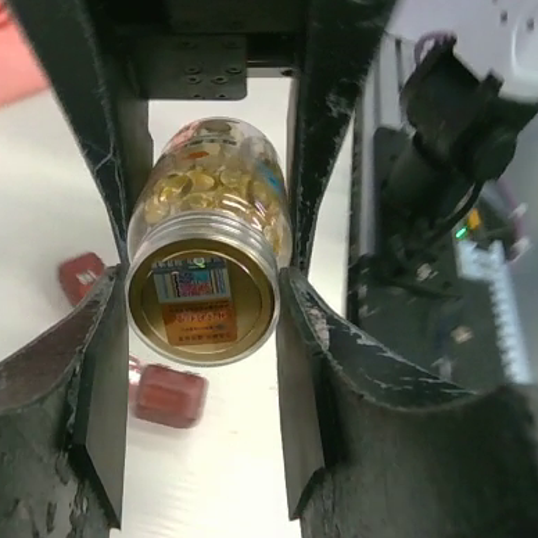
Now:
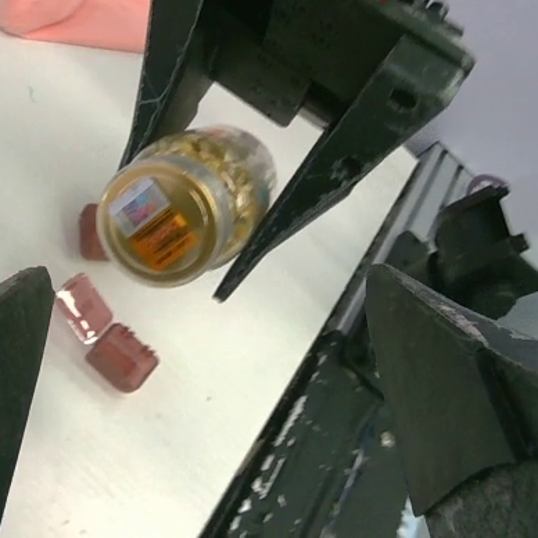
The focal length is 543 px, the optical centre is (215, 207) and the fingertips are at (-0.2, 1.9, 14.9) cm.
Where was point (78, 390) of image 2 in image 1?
[145, 450]
